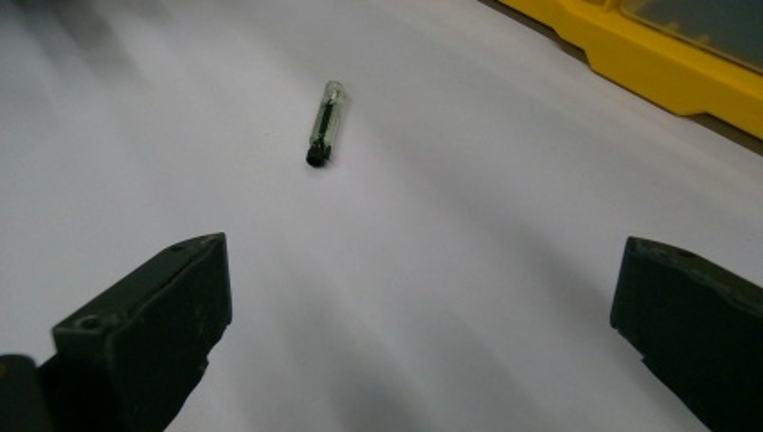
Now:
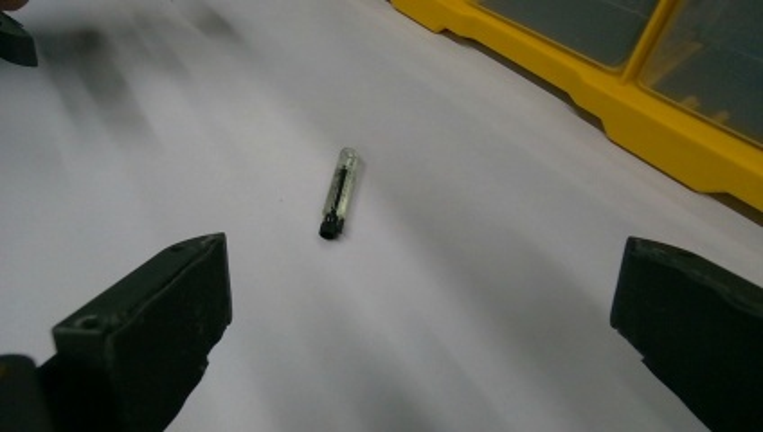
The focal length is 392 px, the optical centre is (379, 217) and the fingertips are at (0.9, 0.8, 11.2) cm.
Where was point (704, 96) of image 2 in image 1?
[687, 20]
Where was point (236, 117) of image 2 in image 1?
[221, 59]
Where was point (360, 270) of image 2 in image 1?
[348, 194]
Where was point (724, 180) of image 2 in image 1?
[705, 101]
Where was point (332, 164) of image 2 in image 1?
[318, 98]
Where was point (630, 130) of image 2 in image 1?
[614, 58]
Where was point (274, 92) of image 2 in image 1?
[258, 35]
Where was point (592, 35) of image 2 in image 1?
out of view
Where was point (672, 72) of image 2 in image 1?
[654, 1]
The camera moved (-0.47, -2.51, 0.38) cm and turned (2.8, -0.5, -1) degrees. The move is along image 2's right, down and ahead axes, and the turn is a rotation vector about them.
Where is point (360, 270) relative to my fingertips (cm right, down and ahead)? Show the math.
In image 1: (348, 194)
Lens distortion: small
With the camera's turn undone = (348, 194) rotated by (-2.8, 0.5, 1) degrees = (352, 213)
Disparity in y = 213 − 270 = -57 px
Pixels from centre = 213 − 217 = -4 px
Depth = (focal length × move down − pixels from centre × move ahead) ÷ disparity = (392 × (-2.51) − (-4) × 0.38) ÷ (-57) = (-983.92 − (-1.52)) ÷ (-57) = -982.4 ÷ (-57) = 17.2 cm
Right of the camera = (x − centre x) × depth ÷ focal length = (360 − 379) × 17.2 ÷ 392 = -0.8 cm
Down from the camera = (y − centre y) × depth ÷ focal length = (270 − 217) × 17.2 ÷ 392 = 2.3 cm
Offset = (right, down, depth) − fingertips = (-0.8, 2.3, 17.2) − (0.9, 0.8, 11.2) = (-1.7, 1.5, 6.0) cm
Is that point where the fingertips would close? no
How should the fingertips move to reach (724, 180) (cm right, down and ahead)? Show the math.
In image 1: (705, 101)
Lens distortion: small
With the camera's turn undone = (705, 101) rotated by (-2.8, 0.5, 1) degrees = (708, 126)
Disparity in y = 126 − 180 = -54 px
Pixels from centre = 126 − 217 = -91 px
Depth = (focal length × move down − pixels from centre × move ahead) ÷ disparity = (392 × (-2.51) − (-91) × 0.38) ÷ (-54) = (-983.92 − (-34.58)) ÷ (-54) = -949.34 ÷ (-54) = 17.6 cm
Right of the camera = (x − centre x) × depth ÷ focal length = (724 − 379) × 17.6 ÷ 392 = 15.5 cm
Down from the camera = (y − centre y) × depth ÷ focal length = (180 − 217) × 17.6 ÷ 392 = -1.7 cm
Offset = (right, down, depth) − fingertips = (15.5, -1.7, 17.6) − (0.9, 0.8, 11.2) = (14.6, -2.5, 6.4) cm
Is that point where the fingertips would close? no
